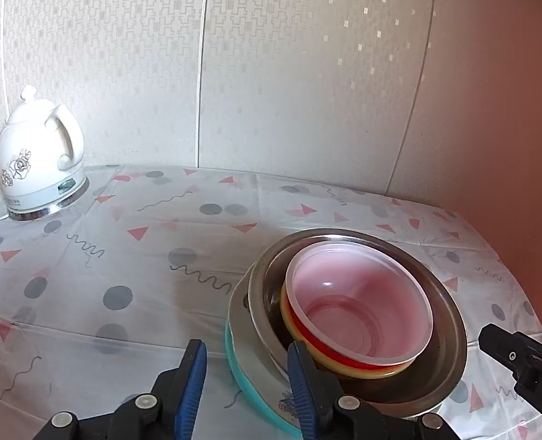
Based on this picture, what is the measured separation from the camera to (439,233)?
0.447m

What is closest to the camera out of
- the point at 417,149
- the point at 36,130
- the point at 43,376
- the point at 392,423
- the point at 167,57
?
the point at 392,423

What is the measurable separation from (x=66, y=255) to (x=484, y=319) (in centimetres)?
53.2

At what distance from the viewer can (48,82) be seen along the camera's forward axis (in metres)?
0.353

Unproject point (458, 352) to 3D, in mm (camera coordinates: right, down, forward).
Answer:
(142, 88, 160)

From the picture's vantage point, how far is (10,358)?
0.147m

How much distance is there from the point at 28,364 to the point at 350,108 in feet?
1.891

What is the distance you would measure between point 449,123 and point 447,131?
0.021 m

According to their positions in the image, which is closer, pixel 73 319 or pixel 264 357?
pixel 264 357

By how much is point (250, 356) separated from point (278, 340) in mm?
26

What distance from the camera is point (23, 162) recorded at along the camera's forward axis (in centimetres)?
27.5

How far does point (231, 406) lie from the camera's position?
168 mm

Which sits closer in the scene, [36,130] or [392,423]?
[392,423]

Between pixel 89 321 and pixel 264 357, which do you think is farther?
pixel 89 321

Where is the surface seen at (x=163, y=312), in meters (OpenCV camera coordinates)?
(-0.095, 0.081, 0.230)

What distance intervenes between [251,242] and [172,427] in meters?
0.280

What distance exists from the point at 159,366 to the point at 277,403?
101mm

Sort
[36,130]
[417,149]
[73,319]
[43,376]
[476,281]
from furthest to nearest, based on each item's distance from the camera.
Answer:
1. [417,149]
2. [476,281]
3. [36,130]
4. [73,319]
5. [43,376]

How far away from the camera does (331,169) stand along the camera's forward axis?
1.787ft

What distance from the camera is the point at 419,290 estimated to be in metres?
0.201

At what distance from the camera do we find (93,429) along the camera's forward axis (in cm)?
5.2

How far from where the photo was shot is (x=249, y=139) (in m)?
0.495

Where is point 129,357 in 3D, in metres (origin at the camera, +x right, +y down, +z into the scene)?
(-0.112, 0.106, 0.186)
